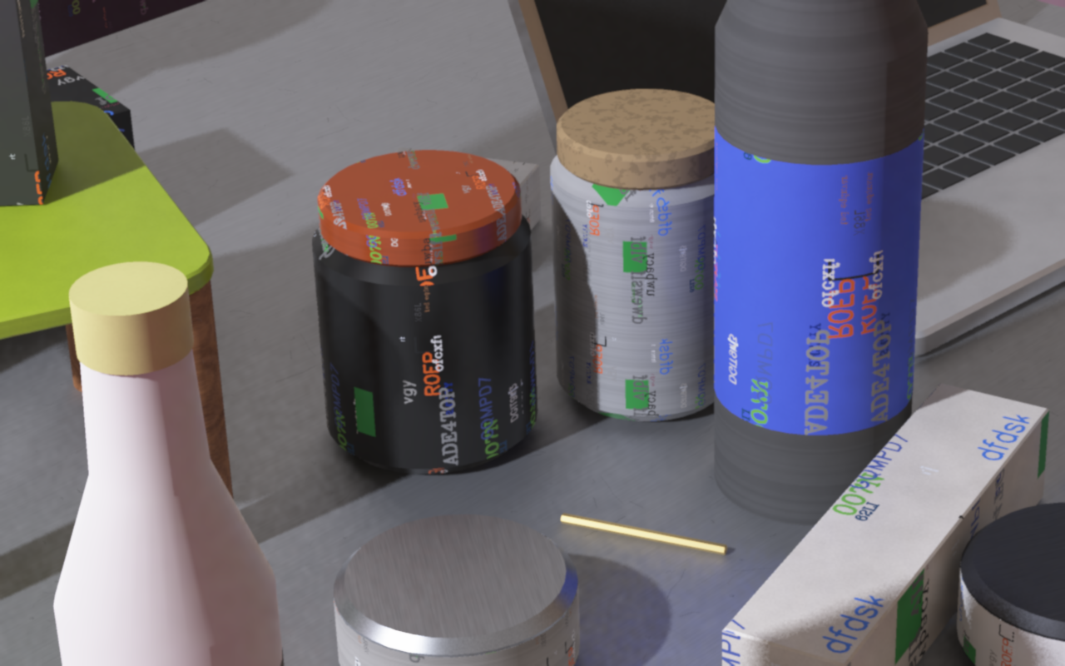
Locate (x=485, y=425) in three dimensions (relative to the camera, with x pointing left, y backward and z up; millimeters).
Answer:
(18, -994, -36)

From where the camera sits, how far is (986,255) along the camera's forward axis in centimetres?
113.0

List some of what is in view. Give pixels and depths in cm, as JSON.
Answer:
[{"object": "jar", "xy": [425, 310], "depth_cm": 96.3}]

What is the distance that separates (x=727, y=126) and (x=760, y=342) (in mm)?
82

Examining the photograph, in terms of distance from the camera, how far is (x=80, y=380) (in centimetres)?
106.9

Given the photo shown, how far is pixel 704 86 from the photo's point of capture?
4.114ft

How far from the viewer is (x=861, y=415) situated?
942mm

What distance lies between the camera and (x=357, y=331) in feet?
3.201

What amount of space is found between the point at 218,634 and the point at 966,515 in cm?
32.7

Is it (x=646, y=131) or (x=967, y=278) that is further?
(x=967, y=278)

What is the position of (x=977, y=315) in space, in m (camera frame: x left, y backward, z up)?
(-0.191, -1.091, 0.008)

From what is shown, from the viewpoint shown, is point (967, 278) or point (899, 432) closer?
point (899, 432)

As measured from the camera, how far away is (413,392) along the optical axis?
3.214 ft

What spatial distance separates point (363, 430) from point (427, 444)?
0.088 ft

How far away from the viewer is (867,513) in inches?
35.21

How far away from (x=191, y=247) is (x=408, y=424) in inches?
4.92

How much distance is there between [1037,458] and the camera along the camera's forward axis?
956 millimetres

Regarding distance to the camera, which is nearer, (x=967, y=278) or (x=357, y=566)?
(x=357, y=566)
